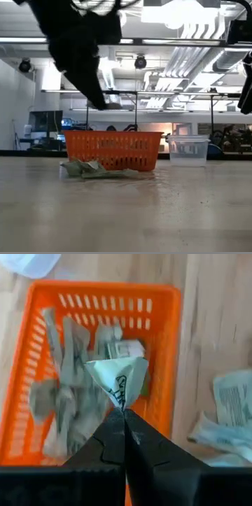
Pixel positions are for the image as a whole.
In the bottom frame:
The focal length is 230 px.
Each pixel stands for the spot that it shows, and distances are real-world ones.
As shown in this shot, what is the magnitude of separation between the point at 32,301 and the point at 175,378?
0.132 m

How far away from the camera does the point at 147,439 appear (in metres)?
0.075

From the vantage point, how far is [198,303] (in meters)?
0.212

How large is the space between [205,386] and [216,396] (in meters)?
0.011

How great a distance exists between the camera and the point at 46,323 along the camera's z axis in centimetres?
17.7

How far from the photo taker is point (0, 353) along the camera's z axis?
218 millimetres

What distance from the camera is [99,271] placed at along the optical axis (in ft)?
0.736

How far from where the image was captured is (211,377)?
199mm

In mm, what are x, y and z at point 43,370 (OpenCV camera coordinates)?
(-70, -8, 187)

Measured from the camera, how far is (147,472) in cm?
6.5

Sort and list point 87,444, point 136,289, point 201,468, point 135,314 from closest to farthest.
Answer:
point 201,468 < point 87,444 < point 136,289 < point 135,314

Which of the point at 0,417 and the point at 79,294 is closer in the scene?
the point at 79,294

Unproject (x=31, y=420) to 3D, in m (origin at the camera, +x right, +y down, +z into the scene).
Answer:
(-0.077, 0.033, 0.177)

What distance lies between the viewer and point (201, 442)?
190 millimetres

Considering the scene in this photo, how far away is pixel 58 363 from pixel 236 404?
14.8 cm

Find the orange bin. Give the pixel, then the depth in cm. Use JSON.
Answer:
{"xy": [162, 302], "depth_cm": 16.5}

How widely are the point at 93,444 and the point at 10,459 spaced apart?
0.120m

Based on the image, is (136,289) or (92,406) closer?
(136,289)
